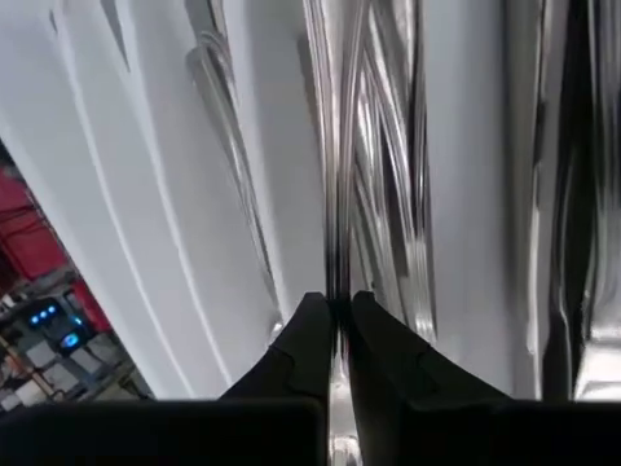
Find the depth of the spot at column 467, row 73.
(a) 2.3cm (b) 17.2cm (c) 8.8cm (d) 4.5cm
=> (c) 8.8cm
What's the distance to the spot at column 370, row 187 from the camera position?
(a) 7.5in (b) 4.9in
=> (b) 4.9in
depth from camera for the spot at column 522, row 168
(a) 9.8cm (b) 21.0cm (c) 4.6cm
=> (a) 9.8cm
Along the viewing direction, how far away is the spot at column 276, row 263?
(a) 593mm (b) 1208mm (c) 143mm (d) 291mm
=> (c) 143mm
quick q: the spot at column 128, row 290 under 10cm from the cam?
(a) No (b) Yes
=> (a) No
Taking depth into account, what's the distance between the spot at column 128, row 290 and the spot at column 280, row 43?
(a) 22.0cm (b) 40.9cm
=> (a) 22.0cm
